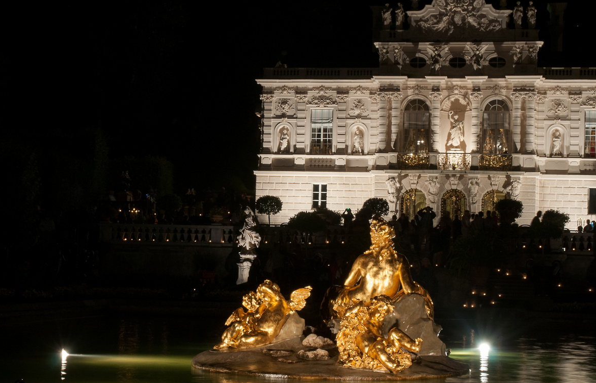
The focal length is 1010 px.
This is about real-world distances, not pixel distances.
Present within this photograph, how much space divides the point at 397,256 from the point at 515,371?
2361 mm

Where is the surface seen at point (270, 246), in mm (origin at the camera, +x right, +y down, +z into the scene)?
(-816, 1602, 29728)

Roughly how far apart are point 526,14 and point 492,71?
9.71 feet

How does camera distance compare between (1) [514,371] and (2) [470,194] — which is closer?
(1) [514,371]

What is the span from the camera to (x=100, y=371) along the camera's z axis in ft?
45.2

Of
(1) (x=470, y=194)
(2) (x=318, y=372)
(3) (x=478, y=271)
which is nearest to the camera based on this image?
(2) (x=318, y=372)

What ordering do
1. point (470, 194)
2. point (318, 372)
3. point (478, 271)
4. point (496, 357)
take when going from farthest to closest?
point (470, 194) → point (478, 271) → point (496, 357) → point (318, 372)

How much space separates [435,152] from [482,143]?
215 cm

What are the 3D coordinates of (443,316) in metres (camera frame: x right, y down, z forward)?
(3.23, 2.77, 22.44)

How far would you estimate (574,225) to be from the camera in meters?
42.1

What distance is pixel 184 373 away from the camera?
13.5 m

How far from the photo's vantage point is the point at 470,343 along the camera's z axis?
18.1 metres

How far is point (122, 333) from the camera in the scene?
62.5ft

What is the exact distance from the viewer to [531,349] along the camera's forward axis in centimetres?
1710

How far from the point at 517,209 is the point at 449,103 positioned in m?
6.43

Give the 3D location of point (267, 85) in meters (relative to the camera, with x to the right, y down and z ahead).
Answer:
(-1.33, -4.62, 44.27)

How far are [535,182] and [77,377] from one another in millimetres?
32099

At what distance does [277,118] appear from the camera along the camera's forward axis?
4438 cm

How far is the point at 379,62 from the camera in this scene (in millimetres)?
43415

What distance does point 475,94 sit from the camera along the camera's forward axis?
4279 cm

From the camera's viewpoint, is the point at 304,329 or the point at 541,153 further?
the point at 541,153

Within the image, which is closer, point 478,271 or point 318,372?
point 318,372

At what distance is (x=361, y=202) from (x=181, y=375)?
30.6 metres
